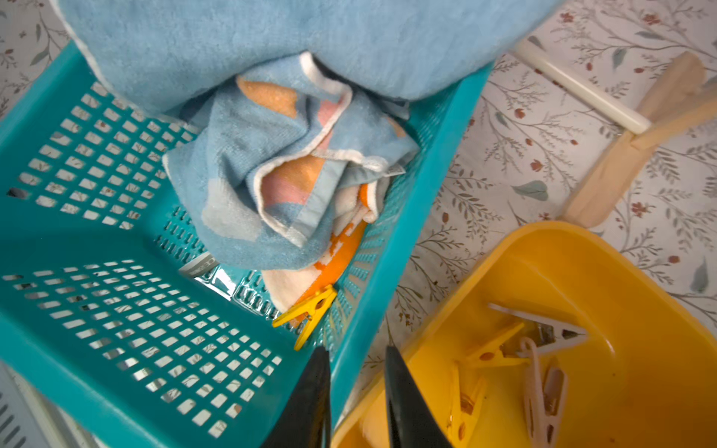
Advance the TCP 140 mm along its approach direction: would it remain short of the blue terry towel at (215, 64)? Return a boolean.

False

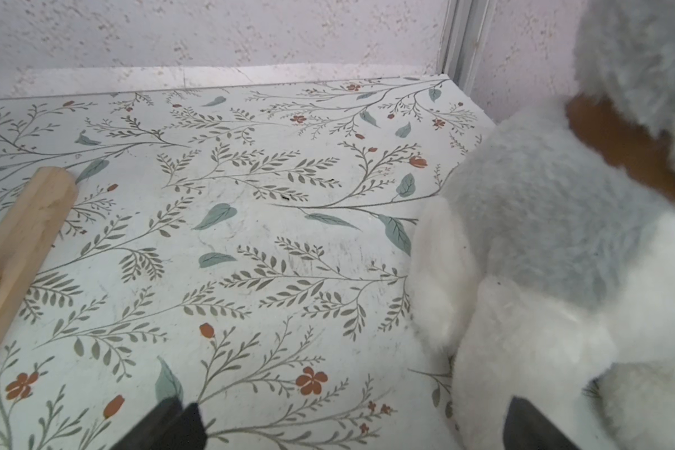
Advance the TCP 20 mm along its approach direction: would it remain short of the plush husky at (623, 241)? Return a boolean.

True

